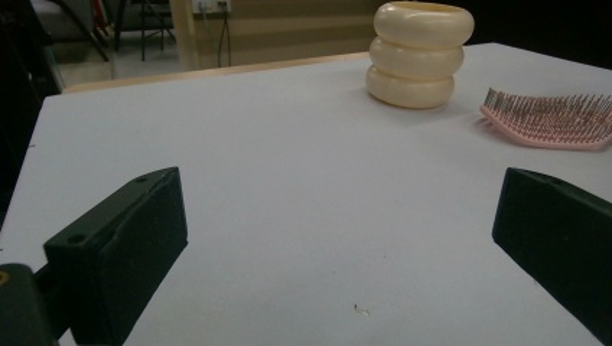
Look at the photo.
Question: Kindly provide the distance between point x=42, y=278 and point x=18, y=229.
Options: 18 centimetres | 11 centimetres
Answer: 18 centimetres

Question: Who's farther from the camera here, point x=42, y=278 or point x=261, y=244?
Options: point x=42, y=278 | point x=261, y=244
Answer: point x=261, y=244

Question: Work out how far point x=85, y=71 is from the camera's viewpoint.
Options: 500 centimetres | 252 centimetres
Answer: 252 centimetres

